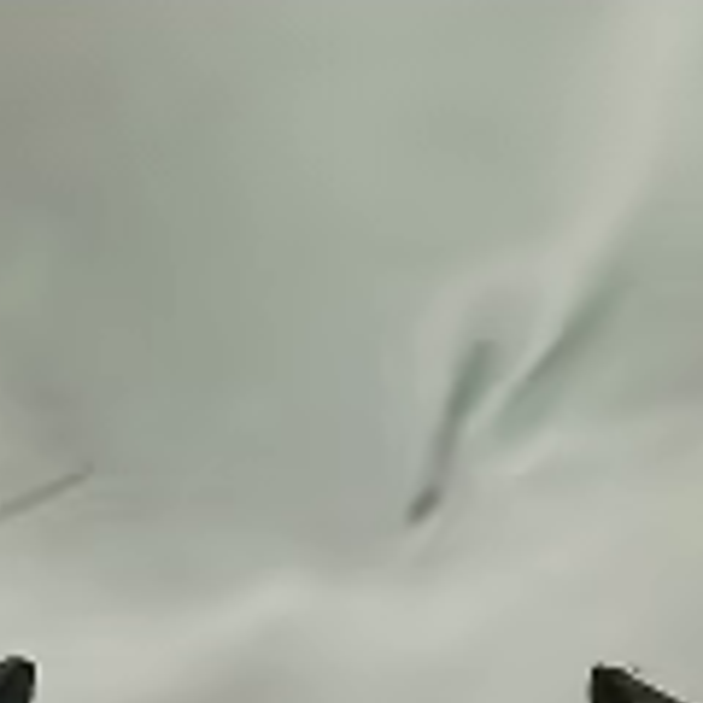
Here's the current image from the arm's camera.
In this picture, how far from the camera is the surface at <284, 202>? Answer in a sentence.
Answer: By my estimate, the surface at <284, 202> is 7.3 inches from the camera.
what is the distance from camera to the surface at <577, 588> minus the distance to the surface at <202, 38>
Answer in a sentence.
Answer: The additional distance from the camera to the surface at <577, 588>, beyond the surface at <202, 38>, is 2.4 inches.
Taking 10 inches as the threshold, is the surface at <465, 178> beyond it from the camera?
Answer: no
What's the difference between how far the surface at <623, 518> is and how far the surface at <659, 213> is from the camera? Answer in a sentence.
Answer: The surface at <623, 518> sits deeper in the scene than the surface at <659, 213>, by 1.2 inches.
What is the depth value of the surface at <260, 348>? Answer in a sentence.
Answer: In this image, the depth of the surface at <260, 348> is roughly 7.8 inches.
